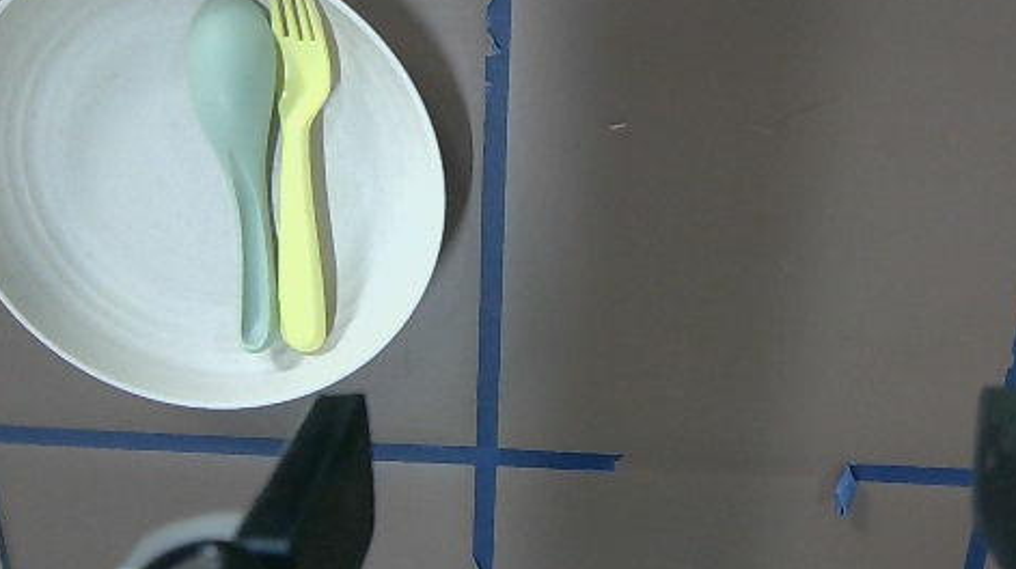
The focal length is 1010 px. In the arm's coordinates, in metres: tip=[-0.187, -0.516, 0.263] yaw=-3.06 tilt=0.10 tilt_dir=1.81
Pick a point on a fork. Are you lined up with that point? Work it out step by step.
Fork: pixel (300, 33)
Spot straight below the gripper: (629, 71)
Offset right in the image ~ -0.131 m
Offset up in the image ~ 0.019 m
Image right, in the arm's axes = (cos(yaw), sin(yaw)) = (cos(-3.06), sin(-3.06)) = (-0.997, -0.082)
Image up, in the arm's axes = (-sin(yaw), cos(yaw)) = (0.082, -0.997)
Move = offset right * image right + offset up * image up = -0.131 * (-0.997, -0.082) + 0.019 * (0.082, -0.997) = (0.132, -0.008) m
Goal = tip + move = (-0.187, -0.516) + (0.132, -0.008) = (-0.055, -0.524) m
Distance to move = sqrt(0.132**2 + (-0.008)**2) = 0.132 m
Lined up (within 0.02 m)? 0.132 >= 0.02, so no
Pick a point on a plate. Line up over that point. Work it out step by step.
Plate: pixel (93, 201)
Spot straight below the gripper: (629, 71)
Offset right in the image ~ -0.231 m
Offset up in the image ~ -0.053 m
Image right, in the arm's axes = (cos(yaw), sin(yaw)) = (cos(-3.06), sin(-3.06)) = (-0.997, -0.082)
Image up, in the arm's axes = (-sin(yaw), cos(yaw)) = (0.082, -0.997)
Move = offset right * image right + offset up * image up = -0.231 * (-0.997, -0.082) + (-0.053) * (0.082, -0.997) = (0.226, 0.072) m
Goal = tip + move = (-0.187, -0.516) + (0.226, 0.072) = (0.039, -0.444) m
Distance to move = sqrt(0.226**2 + 0.072**2) = 0.237 m
Already lined up (within 0.02 m)? 0.237 >= 0.02, so no
